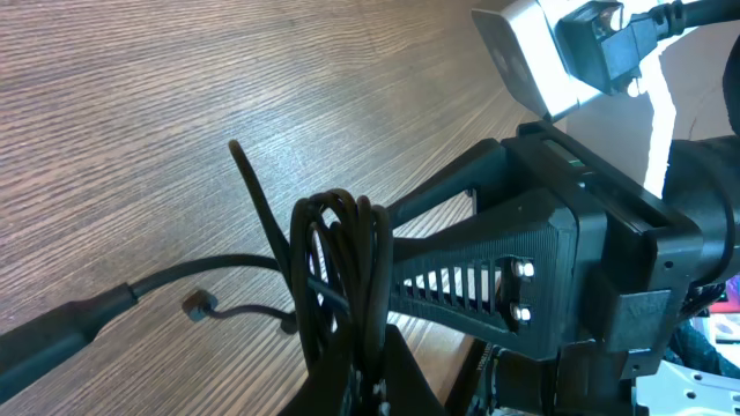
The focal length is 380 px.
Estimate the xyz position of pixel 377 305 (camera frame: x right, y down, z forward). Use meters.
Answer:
(0.002, 0.022, 0.087)

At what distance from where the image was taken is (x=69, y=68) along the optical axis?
0.187m

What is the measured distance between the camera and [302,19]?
30.7 centimetres

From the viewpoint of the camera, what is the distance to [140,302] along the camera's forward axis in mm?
199

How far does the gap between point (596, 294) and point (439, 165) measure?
13.04 inches

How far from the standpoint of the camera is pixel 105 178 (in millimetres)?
193

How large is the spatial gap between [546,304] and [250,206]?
0.630ft

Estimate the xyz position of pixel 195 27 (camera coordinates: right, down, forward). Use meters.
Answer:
(-0.112, -0.117, 0.238)

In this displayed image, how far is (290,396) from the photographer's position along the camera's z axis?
0.261 meters

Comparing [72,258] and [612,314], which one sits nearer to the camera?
[612,314]

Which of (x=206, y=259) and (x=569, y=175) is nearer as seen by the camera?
(x=569, y=175)

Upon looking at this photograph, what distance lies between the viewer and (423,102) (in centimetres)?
43.2

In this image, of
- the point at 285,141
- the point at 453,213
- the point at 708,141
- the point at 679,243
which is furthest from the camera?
the point at 453,213

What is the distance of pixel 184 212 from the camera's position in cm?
22.1

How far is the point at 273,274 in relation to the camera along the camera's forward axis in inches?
10.30

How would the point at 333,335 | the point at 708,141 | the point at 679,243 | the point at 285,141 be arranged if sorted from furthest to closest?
1. the point at 285,141
2. the point at 708,141
3. the point at 679,243
4. the point at 333,335

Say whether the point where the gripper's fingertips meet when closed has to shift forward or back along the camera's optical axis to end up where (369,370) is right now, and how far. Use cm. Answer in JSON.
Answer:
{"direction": "back", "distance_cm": 1.7}

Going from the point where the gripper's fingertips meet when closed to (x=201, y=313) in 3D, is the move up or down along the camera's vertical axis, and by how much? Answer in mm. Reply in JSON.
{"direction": "down", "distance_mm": 28}

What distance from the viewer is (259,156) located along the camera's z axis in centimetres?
26.3

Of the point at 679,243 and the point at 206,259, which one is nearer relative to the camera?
the point at 679,243

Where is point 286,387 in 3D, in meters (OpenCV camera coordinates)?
(-0.059, 0.124, 0.259)

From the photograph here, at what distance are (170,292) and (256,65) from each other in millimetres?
164

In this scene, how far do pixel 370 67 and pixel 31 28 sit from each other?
25.3cm

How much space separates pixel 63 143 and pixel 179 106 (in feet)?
0.209

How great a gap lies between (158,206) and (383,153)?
0.693 feet

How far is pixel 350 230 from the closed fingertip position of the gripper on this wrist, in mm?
30

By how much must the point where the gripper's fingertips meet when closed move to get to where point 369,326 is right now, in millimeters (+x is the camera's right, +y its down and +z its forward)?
(1, -7, -10)
